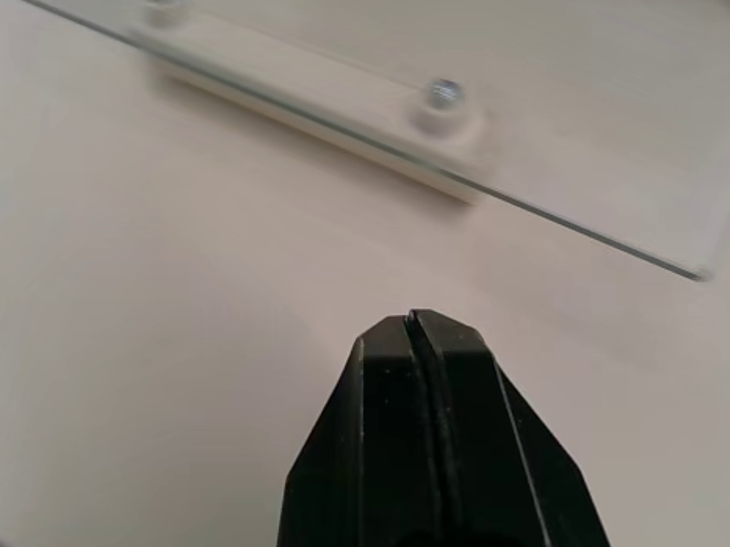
- What's the depth of the spot at x=498, y=428 in this frame? Roughly is fine.
- Roughly 0.07 m.
- Which object lies further away from the lens, the spot at x=265, y=104 or the spot at x=574, y=477?
- The spot at x=265, y=104.
- Quick one: the spot at x=397, y=470 nearer the lens than the spot at x=364, y=235?
- Yes.
- How far is the spot at x=387, y=394 from where the picture was taken? Roughly is fine.
- Roughly 0.07 m.
- Estimate how far from the lens the spot at x=486, y=470 is. Roughly is fine.
- Roughly 0.06 m.
